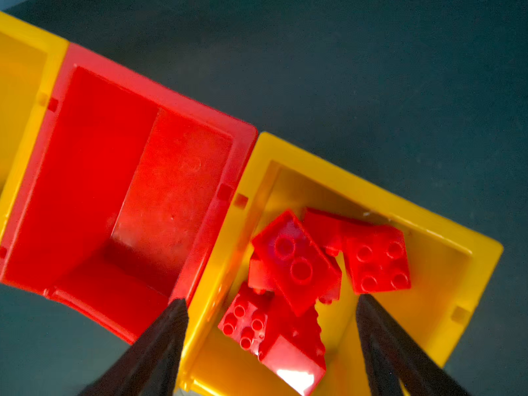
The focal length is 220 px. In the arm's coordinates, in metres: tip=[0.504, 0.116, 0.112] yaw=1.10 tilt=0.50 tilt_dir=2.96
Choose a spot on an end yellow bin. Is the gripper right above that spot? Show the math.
End yellow bin: at (217, 367)
Going straight down, the gripper lands at: (276, 251)
Gap right in the picture ≈ -0.041 m
Gap up in the picture ≈ -0.071 m
Picture right, in the arm's axes = (cos(yaw), sin(yaw)) = (cos(1.10), sin(1.10)) = (0.454, 0.891)
Picture up, in the arm's axes = (-sin(yaw), cos(yaw)) = (-0.891, 0.454)
Move = gap right × picture right + gap up × picture up = -0.041 × (0.454, 0.891) + (-0.071) × (-0.891, 0.454) = (0.045, -0.069) m
New position = tip + move = (0.504, 0.116) + (0.045, -0.069) = (0.549, 0.047) m
Distance to move = √(0.045² + (-0.069)²) = 0.082 m
Lined up (within 0.02 m)? 0.082 ≥ 0.02, so no
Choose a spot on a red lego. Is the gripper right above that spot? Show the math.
Red lego: at (243, 322)
Going straight down, the gripper lands at: (276, 251)
Gap right in the picture ≈ -0.023 m
Gap up in the picture ≈ -0.044 m
Picture right, in the arm's axes = (cos(yaw), sin(yaw)) = (cos(1.10), sin(1.10)) = (0.454, 0.891)
Picture up, in the arm's axes = (-sin(yaw), cos(yaw)) = (-0.891, 0.454)
Move = gap right × picture right + gap up × picture up = -0.023 × (0.454, 0.891) + (-0.044) × (-0.891, 0.454) = (0.029, -0.040) m
New position = tip + move = (0.504, 0.116) + (0.029, -0.040) = (0.533, 0.076) m
Distance to move = √(0.029² + (-0.040)²) = 0.049 m
Lined up (within 0.02 m)? 0.049 ≥ 0.02, so no
